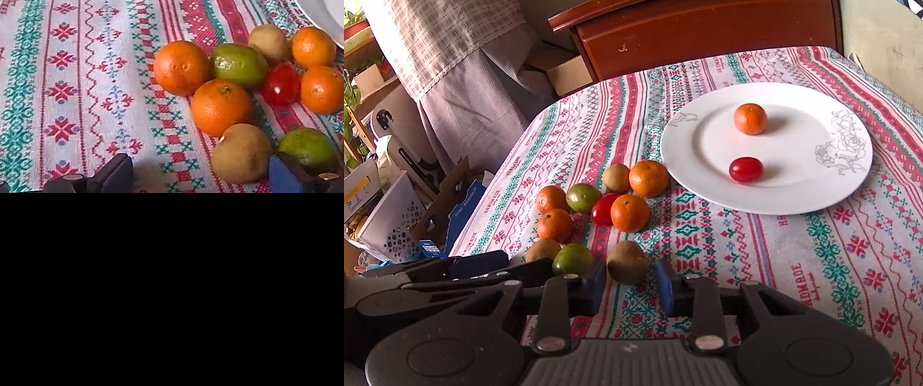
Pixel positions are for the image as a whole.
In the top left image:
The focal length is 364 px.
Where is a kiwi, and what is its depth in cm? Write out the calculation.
Pixel: (242, 153)
Opposite edges: (233, 184), (249, 124)
Span in pixels = sqrt((249 - 233)^2 + (184 - 124)^2) = 62 px
Real span ≈ 2.9 cm
Distance = focal length * real span / span in pixels = 364 * 2.9 / 62 = 17.0 cm
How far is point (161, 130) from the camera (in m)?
0.19
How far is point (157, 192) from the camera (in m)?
0.16
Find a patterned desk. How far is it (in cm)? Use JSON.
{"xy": [67, 49], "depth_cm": 22.6}
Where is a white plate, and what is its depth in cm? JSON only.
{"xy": [343, 25], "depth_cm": 28.6}
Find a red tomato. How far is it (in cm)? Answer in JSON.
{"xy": [281, 84], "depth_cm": 21.1}
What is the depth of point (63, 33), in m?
0.24
